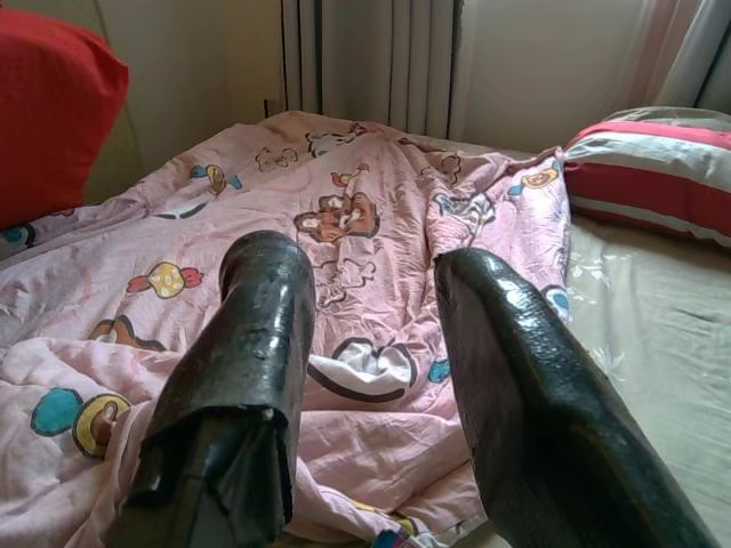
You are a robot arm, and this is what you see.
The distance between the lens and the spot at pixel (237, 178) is 104.1 centimetres.
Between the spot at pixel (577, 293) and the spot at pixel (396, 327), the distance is 33.1 centimetres.
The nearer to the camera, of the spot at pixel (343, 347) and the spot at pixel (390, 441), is the spot at pixel (390, 441).
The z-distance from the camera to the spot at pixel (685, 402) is 58.1 centimetres.
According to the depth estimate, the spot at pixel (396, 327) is 65.5 centimetres from the camera.
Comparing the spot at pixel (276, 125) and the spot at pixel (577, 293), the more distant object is the spot at pixel (276, 125).
